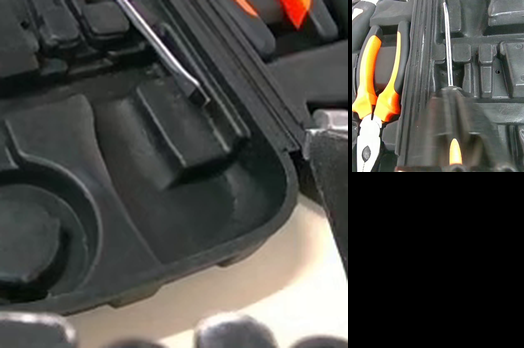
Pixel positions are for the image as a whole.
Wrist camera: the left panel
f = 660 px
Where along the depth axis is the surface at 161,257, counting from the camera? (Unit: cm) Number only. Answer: 24.2
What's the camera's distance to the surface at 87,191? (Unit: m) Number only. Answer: 0.235
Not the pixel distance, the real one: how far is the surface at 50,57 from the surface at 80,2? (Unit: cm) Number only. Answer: 3.2
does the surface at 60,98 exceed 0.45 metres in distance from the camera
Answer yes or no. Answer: no
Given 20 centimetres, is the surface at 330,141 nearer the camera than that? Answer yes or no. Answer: yes
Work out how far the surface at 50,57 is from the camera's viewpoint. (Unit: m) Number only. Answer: 0.277
